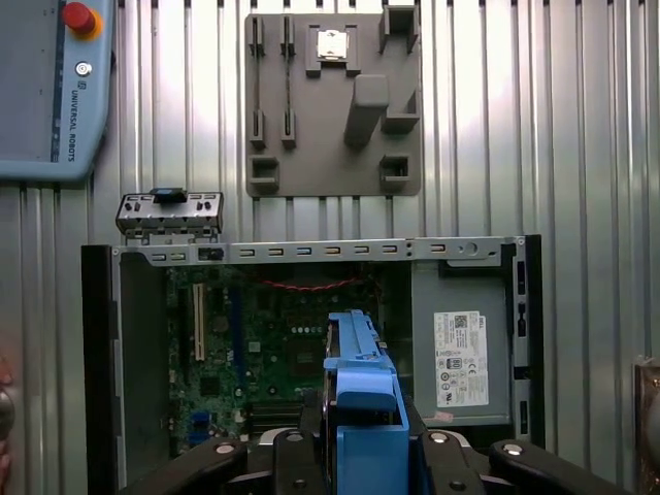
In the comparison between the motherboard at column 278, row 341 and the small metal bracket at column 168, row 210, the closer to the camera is the small metal bracket.
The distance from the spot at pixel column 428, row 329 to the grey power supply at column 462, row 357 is 0.036 m.
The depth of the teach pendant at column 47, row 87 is 0.451 m.
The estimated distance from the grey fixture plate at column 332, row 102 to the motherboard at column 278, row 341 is 0.286 m.
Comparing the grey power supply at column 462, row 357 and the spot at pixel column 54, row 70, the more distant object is the spot at pixel column 54, row 70.
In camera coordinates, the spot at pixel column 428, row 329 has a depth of 0.331 m.
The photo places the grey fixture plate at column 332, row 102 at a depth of 0.479 m.
